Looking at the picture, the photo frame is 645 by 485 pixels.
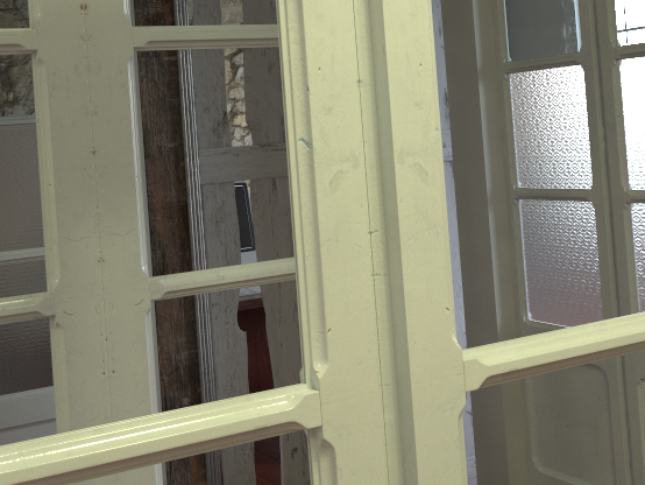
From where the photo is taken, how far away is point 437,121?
1.04 meters

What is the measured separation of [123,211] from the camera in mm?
1759

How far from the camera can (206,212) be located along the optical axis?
350 centimetres

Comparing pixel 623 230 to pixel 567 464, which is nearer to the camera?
pixel 623 230

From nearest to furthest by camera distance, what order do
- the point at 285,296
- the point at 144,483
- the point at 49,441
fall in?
the point at 49,441
the point at 144,483
the point at 285,296

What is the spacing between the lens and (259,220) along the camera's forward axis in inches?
142

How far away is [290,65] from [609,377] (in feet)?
8.44

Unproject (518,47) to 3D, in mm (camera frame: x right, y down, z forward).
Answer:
(665, -658, 3450)

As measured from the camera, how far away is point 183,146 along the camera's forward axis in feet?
11.2

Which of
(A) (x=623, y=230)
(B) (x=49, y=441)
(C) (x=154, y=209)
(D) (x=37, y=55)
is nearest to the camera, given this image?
(B) (x=49, y=441)

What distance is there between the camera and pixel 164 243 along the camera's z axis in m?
3.42

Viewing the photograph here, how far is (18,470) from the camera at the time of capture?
2.76 ft

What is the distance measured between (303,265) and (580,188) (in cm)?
247

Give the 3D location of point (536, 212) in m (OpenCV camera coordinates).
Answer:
(0.72, -0.10, 3.49)

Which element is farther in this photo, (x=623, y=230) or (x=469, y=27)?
(x=469, y=27)

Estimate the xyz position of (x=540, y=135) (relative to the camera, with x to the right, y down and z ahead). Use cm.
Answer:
(72, -35, 342)

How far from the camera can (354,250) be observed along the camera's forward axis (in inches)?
38.8

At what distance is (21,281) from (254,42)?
162cm

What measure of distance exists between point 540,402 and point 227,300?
44.0 inches

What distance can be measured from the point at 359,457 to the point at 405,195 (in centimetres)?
25

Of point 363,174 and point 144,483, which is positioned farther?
point 144,483

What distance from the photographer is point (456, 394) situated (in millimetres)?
1054

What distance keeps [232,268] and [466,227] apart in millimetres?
1915
